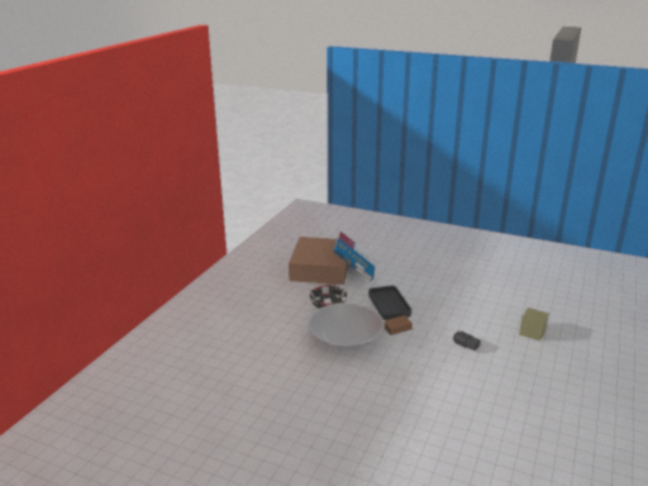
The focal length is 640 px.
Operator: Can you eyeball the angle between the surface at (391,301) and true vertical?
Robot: ~89°
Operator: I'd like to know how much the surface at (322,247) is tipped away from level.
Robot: ~0°
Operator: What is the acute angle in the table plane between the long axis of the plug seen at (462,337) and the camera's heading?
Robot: ~46°
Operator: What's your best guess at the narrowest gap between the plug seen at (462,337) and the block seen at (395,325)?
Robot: ~6.0 cm
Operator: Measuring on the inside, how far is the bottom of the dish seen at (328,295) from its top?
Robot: ~1.0 cm
